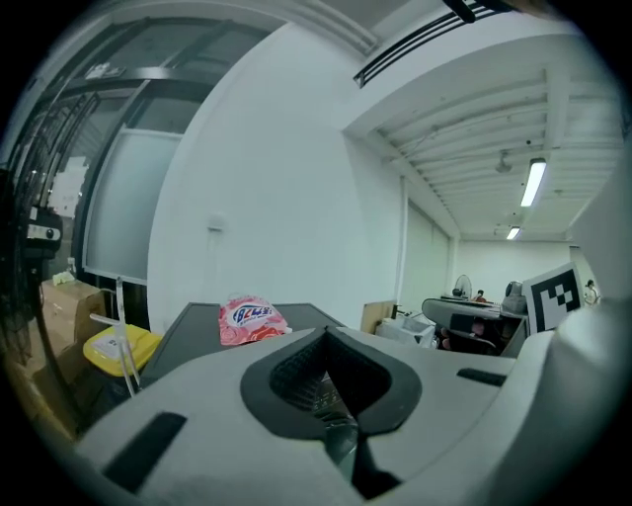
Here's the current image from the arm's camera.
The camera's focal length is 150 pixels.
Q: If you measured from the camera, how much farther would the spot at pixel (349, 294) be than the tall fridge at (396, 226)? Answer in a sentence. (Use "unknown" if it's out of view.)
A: unknown
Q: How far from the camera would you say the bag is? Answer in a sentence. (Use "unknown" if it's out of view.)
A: The bag sits about 42.1 cm away.
